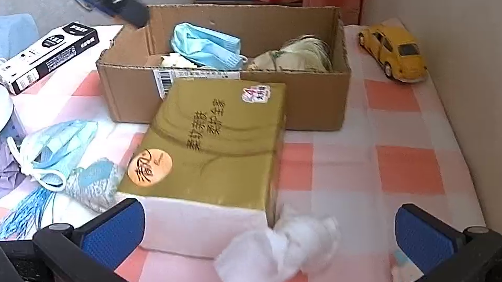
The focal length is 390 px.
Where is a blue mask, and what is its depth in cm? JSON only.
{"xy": [213, 49], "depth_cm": 40.6}
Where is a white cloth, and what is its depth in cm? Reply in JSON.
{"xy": [259, 259], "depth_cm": 20.0}
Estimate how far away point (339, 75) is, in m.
0.317
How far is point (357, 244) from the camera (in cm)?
25.9
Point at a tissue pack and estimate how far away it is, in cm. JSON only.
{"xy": [201, 172], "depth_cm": 23.5}
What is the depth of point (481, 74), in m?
0.308
